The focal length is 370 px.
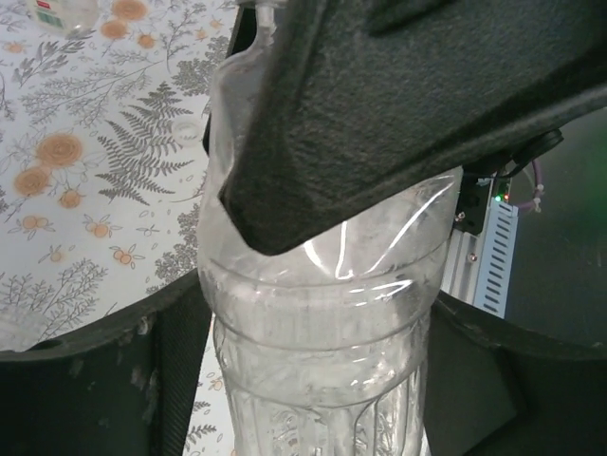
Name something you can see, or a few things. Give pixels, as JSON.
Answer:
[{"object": "clear bottle", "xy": [322, 332]}]

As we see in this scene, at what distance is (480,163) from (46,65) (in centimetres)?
50.4

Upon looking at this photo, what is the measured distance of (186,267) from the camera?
1.168 feet

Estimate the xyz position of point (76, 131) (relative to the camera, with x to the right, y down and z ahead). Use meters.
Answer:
(-0.232, -0.101, 0.382)

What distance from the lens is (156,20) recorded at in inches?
18.25

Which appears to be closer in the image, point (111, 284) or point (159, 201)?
point (111, 284)

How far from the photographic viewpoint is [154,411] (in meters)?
0.09

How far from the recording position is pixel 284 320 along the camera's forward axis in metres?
0.10

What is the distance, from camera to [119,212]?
0.36 metres

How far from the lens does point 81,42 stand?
0.42m

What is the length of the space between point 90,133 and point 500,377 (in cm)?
42.7

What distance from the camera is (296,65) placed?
0.05 meters

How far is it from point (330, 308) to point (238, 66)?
0.225 ft

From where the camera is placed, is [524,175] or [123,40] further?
[524,175]

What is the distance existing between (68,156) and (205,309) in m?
0.32

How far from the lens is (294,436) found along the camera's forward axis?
114 millimetres

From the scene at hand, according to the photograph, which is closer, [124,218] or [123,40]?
[124,218]

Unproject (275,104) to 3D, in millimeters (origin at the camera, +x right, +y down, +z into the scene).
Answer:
(-3, -17, 51)
